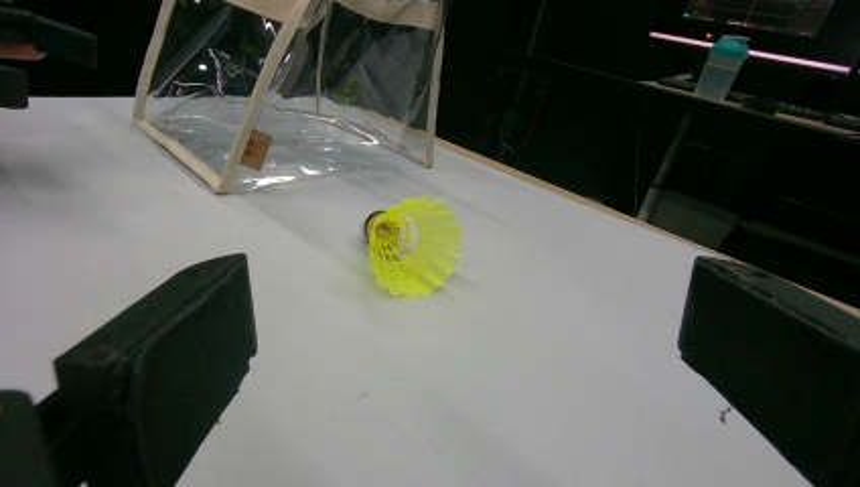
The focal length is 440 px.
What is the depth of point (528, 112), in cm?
203.3
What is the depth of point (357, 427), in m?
0.192
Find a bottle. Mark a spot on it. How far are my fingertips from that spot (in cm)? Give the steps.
Where the fingertips would meet: at (464, 268), depth ≈ 11.2 cm
Bottle: at (723, 65), depth ≈ 111.1 cm
Forward = object depth - fingertip depth = 111.1 - 11.2 = 99.9 cm
Right of the fingertips ≈ 73.7 cm
Down from the fingertips ≈ -45.6 cm
Straight-line distance = √(forward² + right² + down²) = √(99.9² + 73.7² + (-45.6)²) = 132.3 cm
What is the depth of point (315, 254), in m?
0.308
